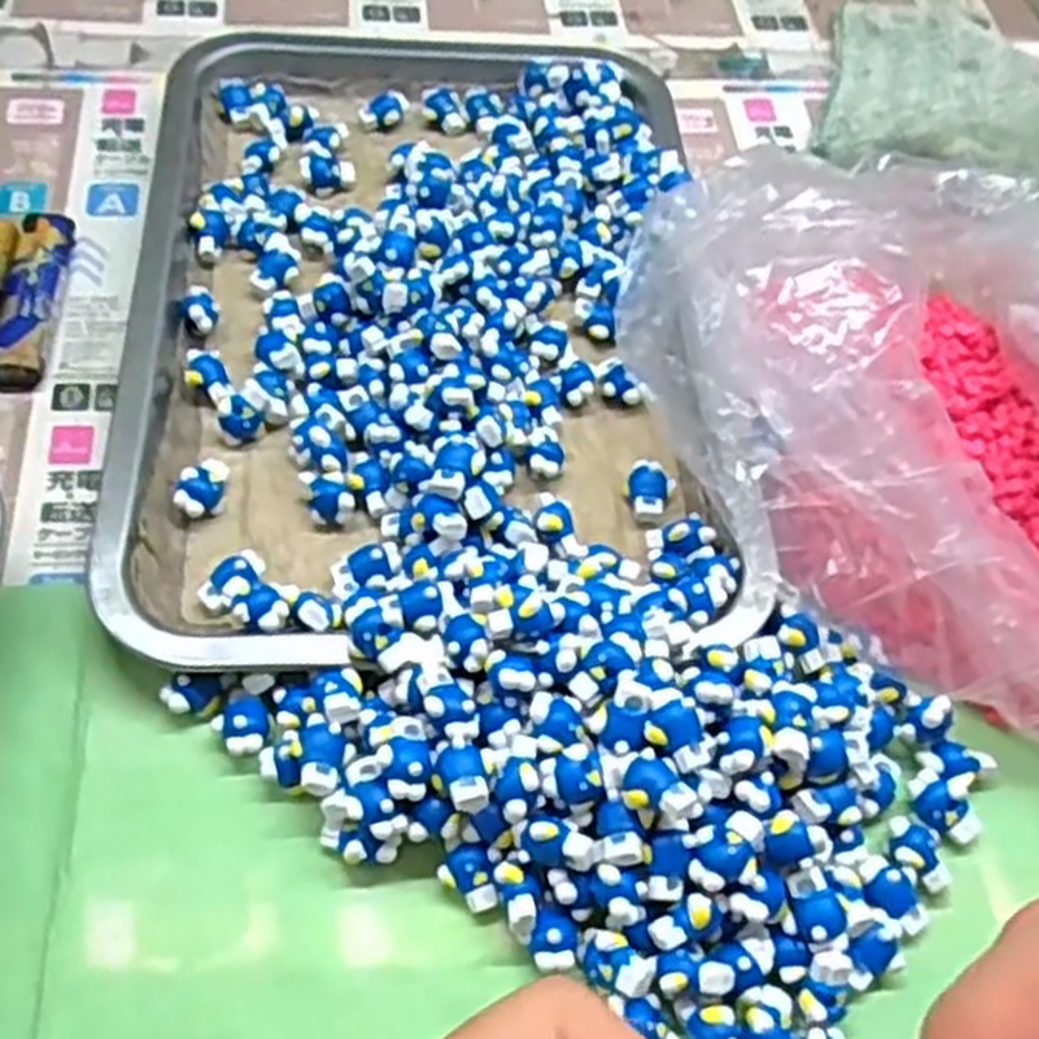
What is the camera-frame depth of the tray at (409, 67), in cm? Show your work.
Edge pixels: (86, 579), (771, 579)
Physical span across the view ≈ 25.3 cm
Apparent span = 771 − 86 = 685 px
Focal length ≈ 1090 px
Depth = focal length × physical span / apparent span = 1090 × 25.3 / 685 = 40.3 cm
